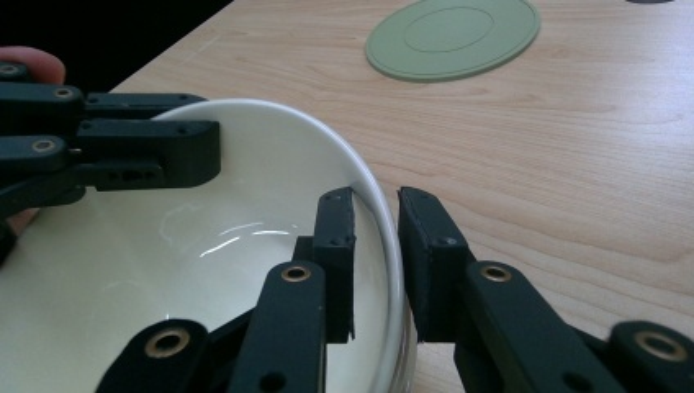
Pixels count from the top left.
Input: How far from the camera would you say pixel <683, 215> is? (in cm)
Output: 17.7
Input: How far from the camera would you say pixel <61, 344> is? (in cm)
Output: 12.7
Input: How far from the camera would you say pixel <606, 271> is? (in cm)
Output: 17.1
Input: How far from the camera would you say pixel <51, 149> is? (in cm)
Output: 9.0
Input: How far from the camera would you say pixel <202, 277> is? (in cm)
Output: 16.8
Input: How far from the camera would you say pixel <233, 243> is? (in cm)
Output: 16.8
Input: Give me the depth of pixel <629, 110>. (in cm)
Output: 22.7
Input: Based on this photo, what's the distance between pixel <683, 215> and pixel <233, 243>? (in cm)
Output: 22.3
